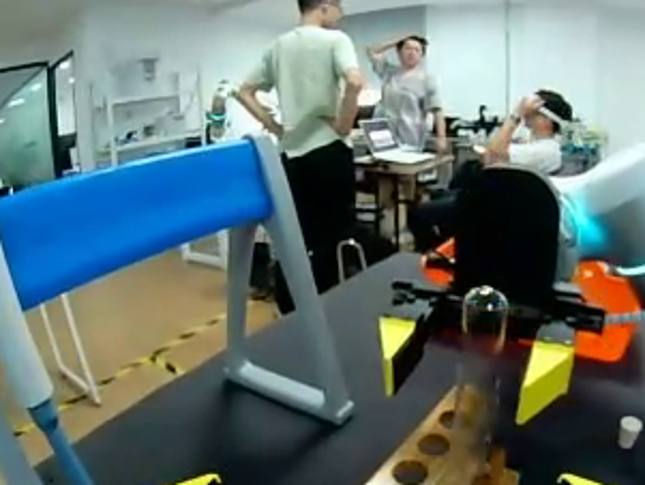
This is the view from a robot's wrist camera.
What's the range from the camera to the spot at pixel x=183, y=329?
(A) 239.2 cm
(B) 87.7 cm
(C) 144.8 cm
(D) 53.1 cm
A
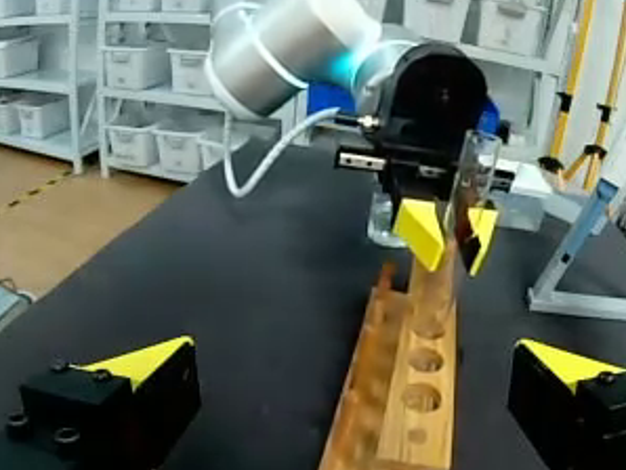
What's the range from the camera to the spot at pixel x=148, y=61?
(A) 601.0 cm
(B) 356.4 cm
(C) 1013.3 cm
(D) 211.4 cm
D
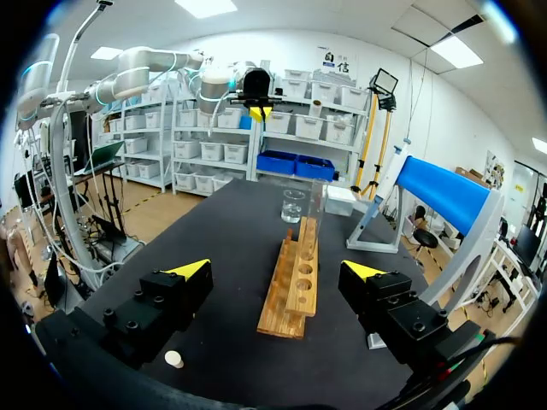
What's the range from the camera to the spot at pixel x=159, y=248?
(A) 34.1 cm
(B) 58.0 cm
A
